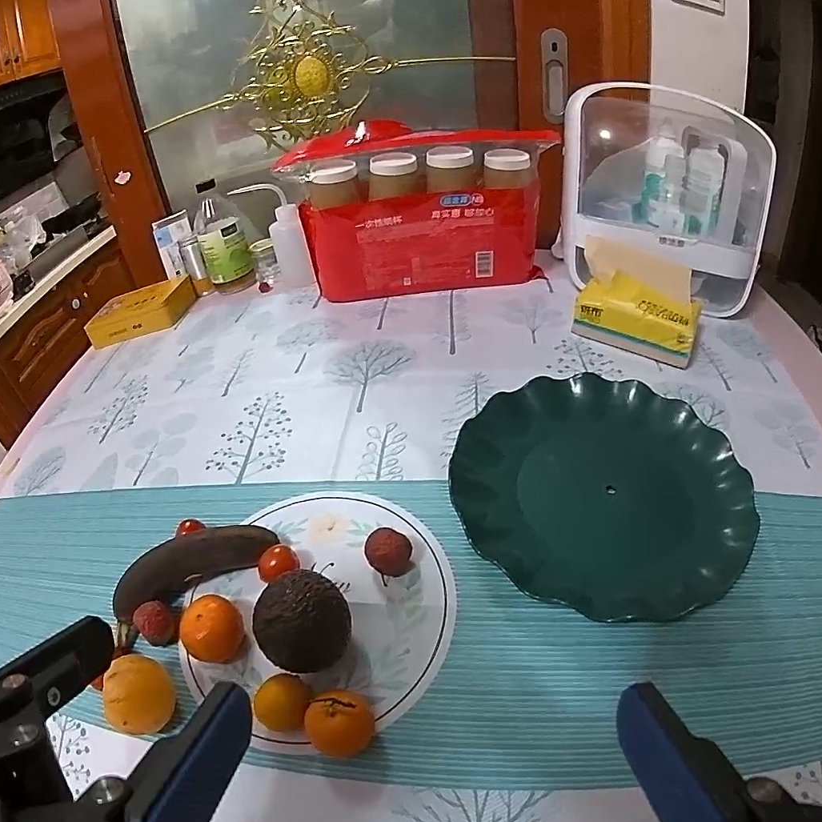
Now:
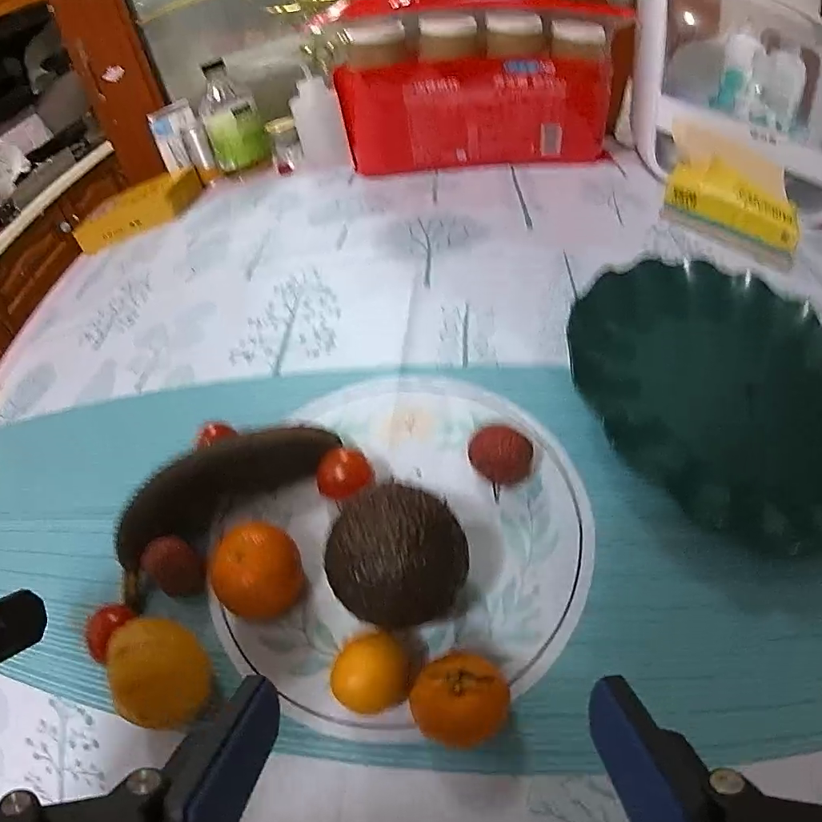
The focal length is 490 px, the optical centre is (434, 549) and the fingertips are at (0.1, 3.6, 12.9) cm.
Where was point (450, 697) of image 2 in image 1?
[326, 717]
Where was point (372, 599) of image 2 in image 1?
[280, 649]
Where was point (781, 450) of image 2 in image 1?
[632, 537]
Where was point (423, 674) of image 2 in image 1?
[312, 702]
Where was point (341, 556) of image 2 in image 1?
[261, 620]
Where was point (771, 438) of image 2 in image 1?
[623, 528]
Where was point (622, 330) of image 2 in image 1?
[502, 444]
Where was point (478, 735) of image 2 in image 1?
[348, 749]
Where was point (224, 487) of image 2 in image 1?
[193, 569]
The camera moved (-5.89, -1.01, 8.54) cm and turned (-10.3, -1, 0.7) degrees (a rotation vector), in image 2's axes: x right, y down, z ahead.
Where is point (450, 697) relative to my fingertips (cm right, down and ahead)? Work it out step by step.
In image 1: (326, 717)
Lens distortion: too large to triangulate
Depth ~ 17.7 cm
Right of the camera ~ 0.6 cm
Down from the camera ~ 5.5 cm
From the fingertips = (right, down, depth) - fingertips = (0.6, 5.5, 17.7) - (0.1, 3.6, 12.9) = (0.5, 1.9, 4.8) cm
Would closing now pinch that exact spot? no
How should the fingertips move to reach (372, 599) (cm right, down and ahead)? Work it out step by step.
In image 1: (280, 649)
Lens distortion: too large to triangulate
Depth ~ 18.4 cm
Right of the camera = (x - centre x) * depth / focal length = (372 - 434) * 18.4 / 490 = -2.3 cm
Down from the camera = (y - centre y) * depth / focal length = (599 - 549) * 18.4 / 490 = 1.9 cm
From the fingertips = (right, down, depth) - fingertips = (-2.3, 1.9, 18.4) - (0.1, 3.6, 12.9) = (-2.4, -1.7, 5.5) cm
Would closing now pinch that exact spot? no
